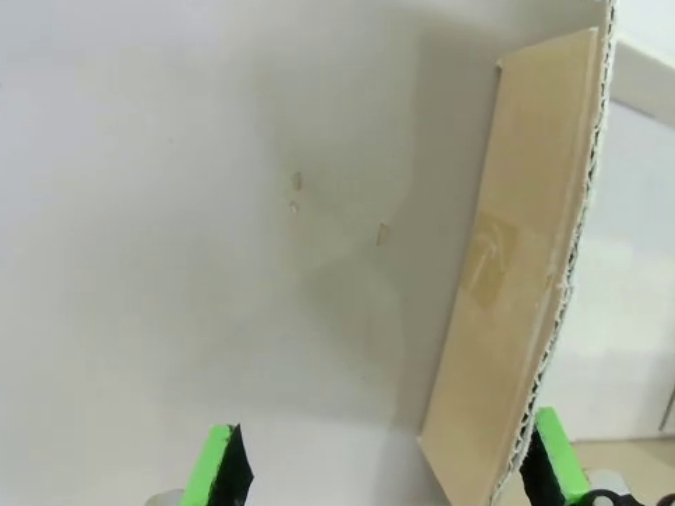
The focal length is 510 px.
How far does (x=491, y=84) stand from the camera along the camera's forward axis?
0.283m

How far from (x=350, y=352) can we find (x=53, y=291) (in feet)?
0.609

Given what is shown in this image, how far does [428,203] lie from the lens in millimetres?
293

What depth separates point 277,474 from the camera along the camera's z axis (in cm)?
31.6

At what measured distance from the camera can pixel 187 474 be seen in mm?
307

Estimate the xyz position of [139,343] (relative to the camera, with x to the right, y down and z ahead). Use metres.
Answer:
(-0.119, 0.053, 0.285)

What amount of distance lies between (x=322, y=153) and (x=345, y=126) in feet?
0.066

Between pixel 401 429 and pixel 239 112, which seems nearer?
pixel 239 112

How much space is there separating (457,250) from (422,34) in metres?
0.131

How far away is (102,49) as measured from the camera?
9.81 inches

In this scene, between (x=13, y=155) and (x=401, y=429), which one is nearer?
(x=13, y=155)

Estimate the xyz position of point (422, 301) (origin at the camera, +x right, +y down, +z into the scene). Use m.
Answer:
(0.052, 0.029, 0.304)

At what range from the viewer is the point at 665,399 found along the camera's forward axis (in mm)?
352

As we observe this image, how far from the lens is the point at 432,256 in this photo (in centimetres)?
30.0

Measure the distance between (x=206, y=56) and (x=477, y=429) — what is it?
0.802 feet

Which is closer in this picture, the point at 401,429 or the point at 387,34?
the point at 387,34

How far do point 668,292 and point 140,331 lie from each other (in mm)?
374

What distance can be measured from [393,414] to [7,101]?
0.311 meters

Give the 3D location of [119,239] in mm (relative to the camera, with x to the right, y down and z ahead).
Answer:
(-125, -8, 272)

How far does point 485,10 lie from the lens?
0.898 feet

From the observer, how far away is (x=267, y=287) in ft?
0.950
